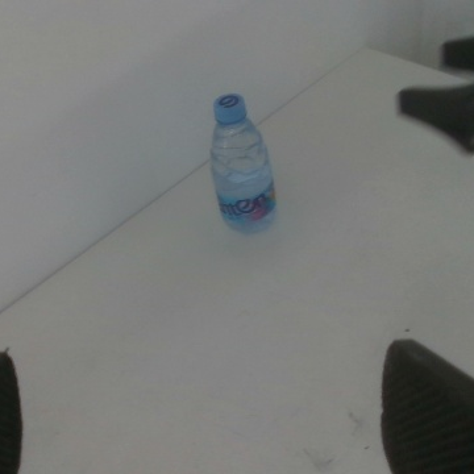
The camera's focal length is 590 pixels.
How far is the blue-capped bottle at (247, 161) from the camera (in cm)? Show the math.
Physical size ≈ 6.1 cm
Edge pixels: (211, 169), (267, 157)
Size in pixels = √((267 - 211)² + (169 - 157)²) = 57 px
Depth = focal length × physical size / size in pixels = 590 × 6.1 / 57 = 63.1 cm
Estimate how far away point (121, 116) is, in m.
0.665
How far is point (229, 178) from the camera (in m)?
0.625
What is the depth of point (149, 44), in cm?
64.0
